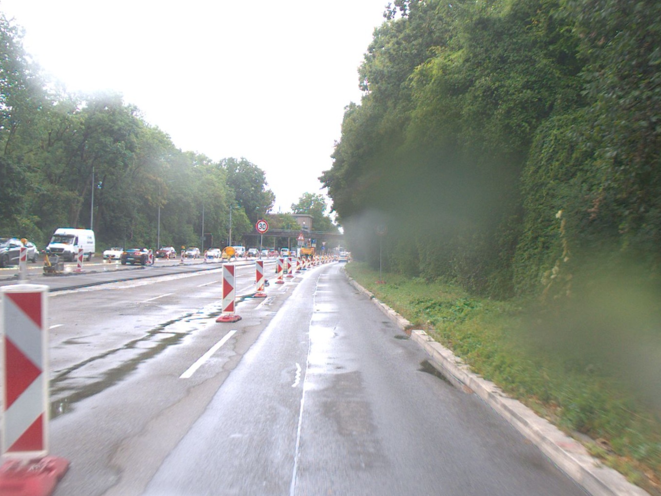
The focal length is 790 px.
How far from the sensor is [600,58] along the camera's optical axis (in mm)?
13466

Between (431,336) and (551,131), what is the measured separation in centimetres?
744

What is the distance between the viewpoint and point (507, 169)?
20452mm

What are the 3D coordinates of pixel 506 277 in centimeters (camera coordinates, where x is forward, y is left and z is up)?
(2207, -495, -80)

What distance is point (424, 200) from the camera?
3606cm

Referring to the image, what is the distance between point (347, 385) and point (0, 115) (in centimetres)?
5251

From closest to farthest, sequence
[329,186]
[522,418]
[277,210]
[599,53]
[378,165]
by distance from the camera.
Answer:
[522,418] < [599,53] < [277,210] < [378,165] < [329,186]

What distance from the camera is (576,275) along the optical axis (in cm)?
1556

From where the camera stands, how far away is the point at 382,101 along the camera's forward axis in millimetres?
40397

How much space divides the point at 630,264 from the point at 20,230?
61.1 meters

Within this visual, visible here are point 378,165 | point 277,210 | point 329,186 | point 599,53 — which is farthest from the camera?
point 329,186

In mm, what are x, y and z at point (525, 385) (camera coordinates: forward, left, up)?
(8182, -2034, -1362)

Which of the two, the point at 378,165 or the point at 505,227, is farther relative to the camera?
the point at 378,165

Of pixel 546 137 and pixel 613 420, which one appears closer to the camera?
pixel 613 420

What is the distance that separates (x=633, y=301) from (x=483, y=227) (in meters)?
6.13

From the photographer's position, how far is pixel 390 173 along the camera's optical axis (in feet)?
152

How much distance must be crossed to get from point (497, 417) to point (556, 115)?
12912 millimetres

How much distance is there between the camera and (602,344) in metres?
10.8

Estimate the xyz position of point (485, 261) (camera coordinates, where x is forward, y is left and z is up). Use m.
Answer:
(23.08, -4.55, -0.38)

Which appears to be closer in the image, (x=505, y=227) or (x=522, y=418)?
(x=522, y=418)

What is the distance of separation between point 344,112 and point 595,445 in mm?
52132

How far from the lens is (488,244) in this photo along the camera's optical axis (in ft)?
68.0

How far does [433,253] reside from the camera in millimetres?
36973
